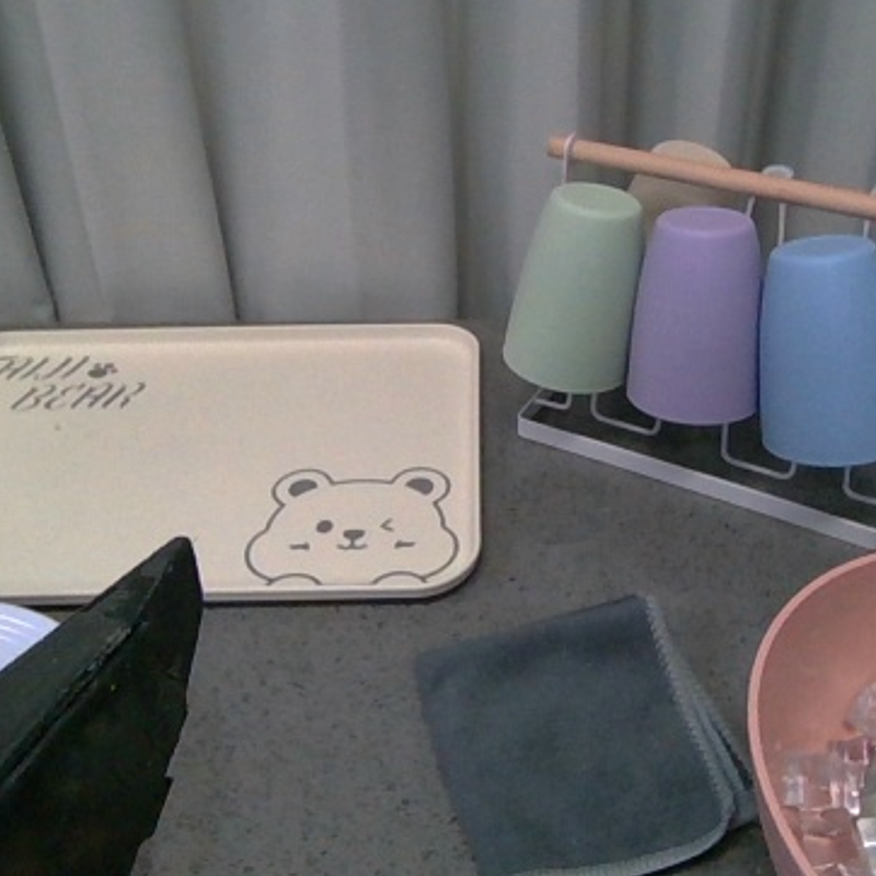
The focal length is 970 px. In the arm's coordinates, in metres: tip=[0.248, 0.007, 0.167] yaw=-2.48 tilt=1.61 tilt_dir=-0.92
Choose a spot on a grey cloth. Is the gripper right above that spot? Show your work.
Grey cloth: at (591, 770)
Where the gripper would land: below the image
Offset right in the image: about 0.024 m
Offset up in the image: about 0.199 m
Image right, in the arm's axes = (cos(yaw), sin(yaw)) = (cos(-2.48), sin(-2.48)) = (-0.789, -0.614)
Image up, in the arm's axes = (-sin(yaw), cos(yaw)) = (0.614, -0.789)
Move = offset right * image right + offset up * image up = 0.024 * (-0.789, -0.614) + 0.199 * (0.614, -0.789) = (0.103, -0.172) m
Target = tip + move = (0.248, 0.007) + (0.103, -0.172) = (0.351, -0.165) m
Distance to move = sqrt(0.103^2 + (-0.172)^2) = 0.200 m
Lined up (within 0.02 m)? 0.200 >= 0.02, so no
